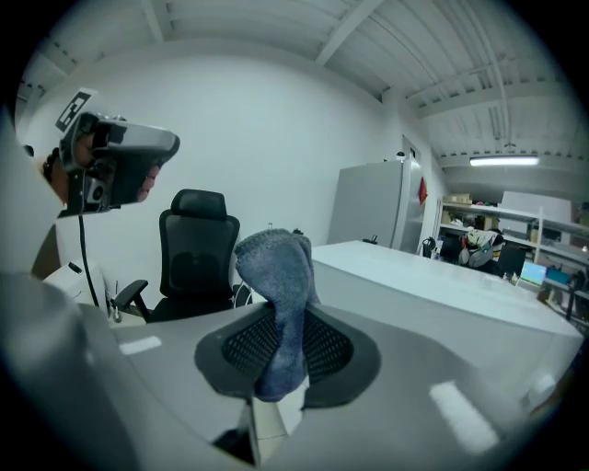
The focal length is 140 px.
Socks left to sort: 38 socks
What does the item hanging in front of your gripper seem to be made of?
Soft knitted fabric
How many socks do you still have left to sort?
You have 38 socks left to sort.
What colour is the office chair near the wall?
The office chair is black.
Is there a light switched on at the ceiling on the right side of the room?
Yes, a long light is lit on the right side of the room.
Does the gap between the lens and the spot at (276,294) exceed 14 centimetres? Yes or no?
no
